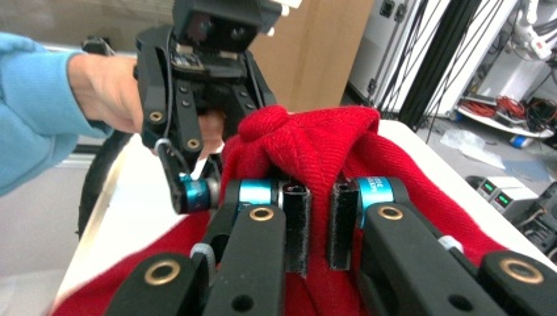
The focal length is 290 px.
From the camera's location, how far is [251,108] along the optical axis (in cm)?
17.7

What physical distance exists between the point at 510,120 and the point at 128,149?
10.420 feet

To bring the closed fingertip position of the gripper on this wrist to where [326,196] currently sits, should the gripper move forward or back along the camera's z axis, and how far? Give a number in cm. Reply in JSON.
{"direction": "back", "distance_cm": 3.0}

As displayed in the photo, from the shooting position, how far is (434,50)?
1269 mm

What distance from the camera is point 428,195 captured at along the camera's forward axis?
92 mm

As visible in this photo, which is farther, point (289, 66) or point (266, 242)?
point (289, 66)

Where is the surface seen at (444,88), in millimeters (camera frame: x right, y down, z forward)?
(814, -335, 1388)

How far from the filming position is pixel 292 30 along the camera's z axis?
1771 mm

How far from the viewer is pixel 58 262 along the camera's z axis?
1.011m

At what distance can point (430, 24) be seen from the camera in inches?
49.01

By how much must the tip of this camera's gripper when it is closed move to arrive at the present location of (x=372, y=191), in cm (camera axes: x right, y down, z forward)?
(1.8, 0.3, -3.0)

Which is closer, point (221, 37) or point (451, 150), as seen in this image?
point (221, 37)

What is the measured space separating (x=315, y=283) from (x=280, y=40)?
6.112 feet

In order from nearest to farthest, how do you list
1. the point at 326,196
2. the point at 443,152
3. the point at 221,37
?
the point at 326,196
the point at 221,37
the point at 443,152

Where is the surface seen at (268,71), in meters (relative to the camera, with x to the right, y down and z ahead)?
(-0.062, -0.562, 1.877)

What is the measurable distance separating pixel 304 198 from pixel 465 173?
2.313 metres

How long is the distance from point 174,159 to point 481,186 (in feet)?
6.339

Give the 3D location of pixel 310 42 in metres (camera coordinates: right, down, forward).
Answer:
(0.209, -0.737, 1.834)

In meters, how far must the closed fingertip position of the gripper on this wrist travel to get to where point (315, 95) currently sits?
2.001

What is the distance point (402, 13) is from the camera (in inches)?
76.99

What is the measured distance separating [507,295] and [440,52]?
1.470 m

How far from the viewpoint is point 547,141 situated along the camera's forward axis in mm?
2640

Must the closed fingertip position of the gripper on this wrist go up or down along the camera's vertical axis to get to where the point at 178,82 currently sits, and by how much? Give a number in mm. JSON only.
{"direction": "up", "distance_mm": 50}

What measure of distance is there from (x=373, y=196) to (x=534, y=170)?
113.25 inches

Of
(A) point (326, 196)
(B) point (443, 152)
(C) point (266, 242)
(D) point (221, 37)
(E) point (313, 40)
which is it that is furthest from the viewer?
(B) point (443, 152)

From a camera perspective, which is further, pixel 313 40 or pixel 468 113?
pixel 468 113

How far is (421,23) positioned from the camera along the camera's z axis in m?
1.183
